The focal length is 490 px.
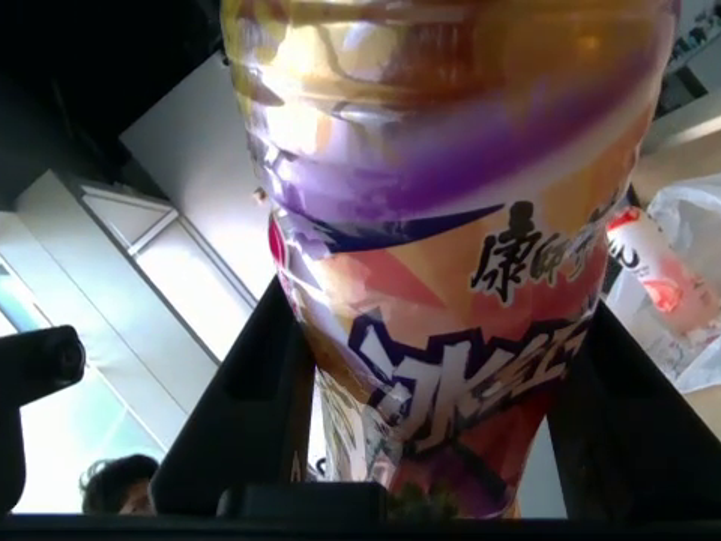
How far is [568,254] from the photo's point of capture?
0.070 meters

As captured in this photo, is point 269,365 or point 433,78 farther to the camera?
point 269,365

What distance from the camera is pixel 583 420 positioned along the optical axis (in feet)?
0.263

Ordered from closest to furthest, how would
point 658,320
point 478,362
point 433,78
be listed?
point 433,78 < point 478,362 < point 658,320

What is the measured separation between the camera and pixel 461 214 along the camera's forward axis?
64 millimetres

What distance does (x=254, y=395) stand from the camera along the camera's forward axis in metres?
0.084

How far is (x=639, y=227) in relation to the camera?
0.579 m

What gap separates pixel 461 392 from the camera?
0.263 feet

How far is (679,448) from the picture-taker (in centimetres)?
6.8

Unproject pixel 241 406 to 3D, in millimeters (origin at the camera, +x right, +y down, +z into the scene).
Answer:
(-19, 22, 79)

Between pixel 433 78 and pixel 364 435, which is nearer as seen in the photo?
pixel 433 78

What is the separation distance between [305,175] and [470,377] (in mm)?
41

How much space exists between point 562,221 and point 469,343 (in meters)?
0.023

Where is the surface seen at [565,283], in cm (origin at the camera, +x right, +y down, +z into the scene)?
(3.1, 0.2, 7.3)

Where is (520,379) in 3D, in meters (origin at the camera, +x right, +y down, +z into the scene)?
(0.027, 0.018, 0.081)

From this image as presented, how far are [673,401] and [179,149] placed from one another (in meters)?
4.532

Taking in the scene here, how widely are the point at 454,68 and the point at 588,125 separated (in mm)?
19

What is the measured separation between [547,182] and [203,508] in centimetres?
6.3

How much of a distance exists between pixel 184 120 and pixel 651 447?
4.599m

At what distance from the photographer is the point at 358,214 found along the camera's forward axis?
0.216 feet

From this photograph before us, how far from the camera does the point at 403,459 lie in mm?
90

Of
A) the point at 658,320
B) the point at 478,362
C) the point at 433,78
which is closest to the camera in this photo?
the point at 433,78

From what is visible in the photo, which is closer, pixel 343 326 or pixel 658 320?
pixel 343 326
